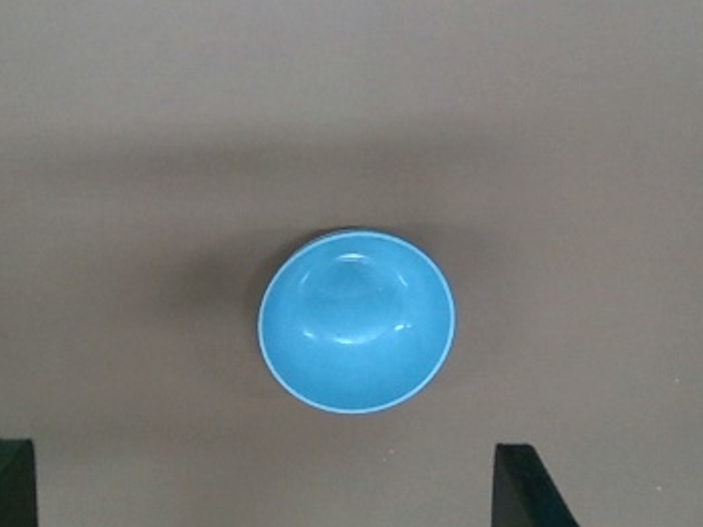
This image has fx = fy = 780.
In this image, how far are the gripper's fingertips from the blue bowl at column 358, row 308 (centimetres)? Reply in plain English. Answer: Distance is 41.1 centimetres.
